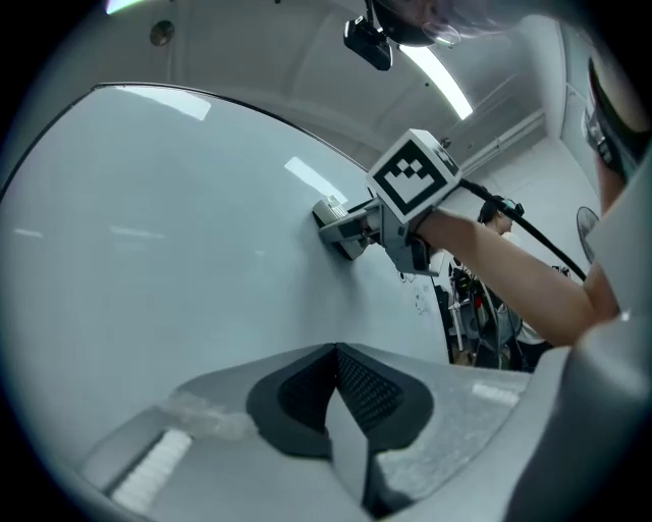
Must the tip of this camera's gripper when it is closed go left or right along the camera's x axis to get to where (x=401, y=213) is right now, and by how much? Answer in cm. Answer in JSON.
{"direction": "right", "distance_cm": 6.6}

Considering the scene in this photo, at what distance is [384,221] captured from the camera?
0.548 feet

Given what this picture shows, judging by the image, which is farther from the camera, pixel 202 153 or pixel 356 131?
pixel 356 131

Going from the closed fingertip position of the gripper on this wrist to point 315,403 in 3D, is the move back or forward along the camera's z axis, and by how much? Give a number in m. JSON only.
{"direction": "back", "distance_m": 0.037}

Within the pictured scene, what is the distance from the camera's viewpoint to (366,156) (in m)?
2.15

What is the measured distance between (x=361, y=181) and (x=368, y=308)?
0.38m

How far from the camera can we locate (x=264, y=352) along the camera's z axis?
14.2 cm

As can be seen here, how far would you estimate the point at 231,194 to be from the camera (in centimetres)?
17.1

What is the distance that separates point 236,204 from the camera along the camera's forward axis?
0.567 ft

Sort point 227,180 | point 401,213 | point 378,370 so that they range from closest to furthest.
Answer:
point 378,370
point 401,213
point 227,180

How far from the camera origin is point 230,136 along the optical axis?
19.1cm

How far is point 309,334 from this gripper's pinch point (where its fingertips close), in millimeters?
88

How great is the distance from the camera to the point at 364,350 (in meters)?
0.09

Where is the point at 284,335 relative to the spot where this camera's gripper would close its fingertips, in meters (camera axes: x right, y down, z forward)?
(-0.058, 0.030, 0.053)

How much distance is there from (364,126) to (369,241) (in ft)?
7.72

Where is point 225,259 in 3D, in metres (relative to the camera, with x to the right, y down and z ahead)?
(-0.110, -0.004, 0.147)

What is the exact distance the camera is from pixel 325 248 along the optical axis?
0.817 feet

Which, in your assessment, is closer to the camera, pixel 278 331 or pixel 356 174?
pixel 278 331

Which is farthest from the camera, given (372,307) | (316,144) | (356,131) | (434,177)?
(356,131)

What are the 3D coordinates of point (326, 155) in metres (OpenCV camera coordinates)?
(-0.004, -0.290, 0.364)

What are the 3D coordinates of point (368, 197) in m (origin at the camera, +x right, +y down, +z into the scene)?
(0.121, -0.199, 0.436)

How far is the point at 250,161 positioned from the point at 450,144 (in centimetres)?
299.5

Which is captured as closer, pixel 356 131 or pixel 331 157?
pixel 331 157

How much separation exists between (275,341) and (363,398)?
0.12 metres

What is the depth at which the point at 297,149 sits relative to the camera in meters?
0.29

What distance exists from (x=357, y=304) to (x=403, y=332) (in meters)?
0.18

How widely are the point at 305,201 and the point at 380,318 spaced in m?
0.26
